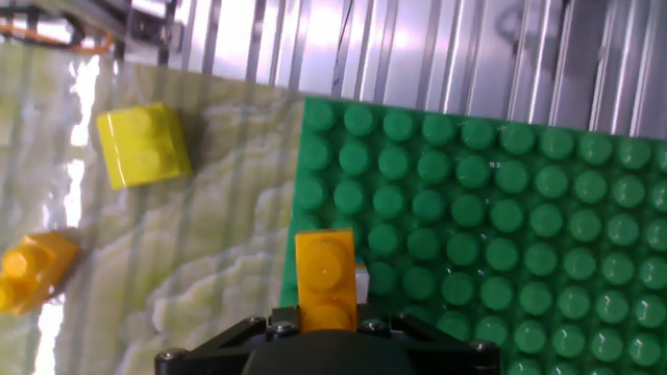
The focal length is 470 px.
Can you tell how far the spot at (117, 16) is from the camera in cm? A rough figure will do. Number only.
38
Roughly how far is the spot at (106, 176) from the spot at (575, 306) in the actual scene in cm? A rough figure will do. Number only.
42
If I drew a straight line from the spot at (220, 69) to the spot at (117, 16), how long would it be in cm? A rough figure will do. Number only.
9
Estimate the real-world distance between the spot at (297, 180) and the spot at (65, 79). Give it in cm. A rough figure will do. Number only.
24
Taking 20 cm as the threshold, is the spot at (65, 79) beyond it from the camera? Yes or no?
yes
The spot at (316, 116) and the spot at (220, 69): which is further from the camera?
spot at (220, 69)
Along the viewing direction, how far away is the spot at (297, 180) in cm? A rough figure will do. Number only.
38
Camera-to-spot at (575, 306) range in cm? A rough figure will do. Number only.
38
